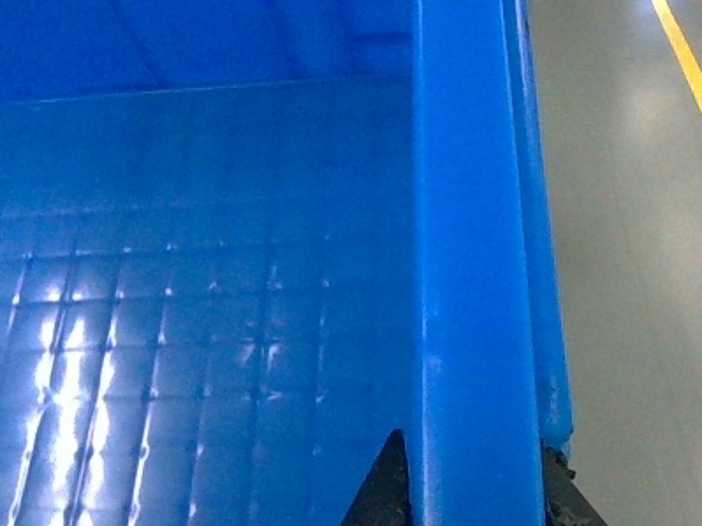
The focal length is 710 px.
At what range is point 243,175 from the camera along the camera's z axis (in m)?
0.31

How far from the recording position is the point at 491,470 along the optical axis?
0.08 m

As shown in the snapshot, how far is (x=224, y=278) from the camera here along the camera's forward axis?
0.965 feet

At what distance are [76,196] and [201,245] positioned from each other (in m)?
0.07

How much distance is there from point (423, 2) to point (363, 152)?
187 mm

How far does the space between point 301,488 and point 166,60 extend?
0.648ft

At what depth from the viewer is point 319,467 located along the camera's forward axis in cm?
24.7

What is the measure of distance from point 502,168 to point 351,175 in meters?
0.20

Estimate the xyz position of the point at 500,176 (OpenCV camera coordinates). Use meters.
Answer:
(0.021, -0.012, 0.101)

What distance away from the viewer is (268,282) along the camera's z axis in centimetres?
28.9

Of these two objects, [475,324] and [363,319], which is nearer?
[475,324]

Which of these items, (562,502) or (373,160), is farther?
(373,160)

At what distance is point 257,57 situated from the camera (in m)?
0.32

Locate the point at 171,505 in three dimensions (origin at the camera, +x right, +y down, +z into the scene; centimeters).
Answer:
(-6.3, 8.6, 25.1)

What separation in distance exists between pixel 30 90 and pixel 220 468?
211 mm

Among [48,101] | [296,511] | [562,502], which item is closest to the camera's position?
[562,502]

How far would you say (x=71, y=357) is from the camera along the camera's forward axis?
11.34 inches

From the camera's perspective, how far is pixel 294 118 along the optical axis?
0.32m

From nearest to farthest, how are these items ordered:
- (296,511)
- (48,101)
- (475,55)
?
(475,55) < (296,511) < (48,101)

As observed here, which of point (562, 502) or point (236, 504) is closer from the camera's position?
point (562, 502)

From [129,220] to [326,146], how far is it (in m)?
0.09

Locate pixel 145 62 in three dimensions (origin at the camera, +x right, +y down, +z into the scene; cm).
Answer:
(-9.2, -9.0, 32.7)

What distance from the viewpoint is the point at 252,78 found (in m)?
0.33
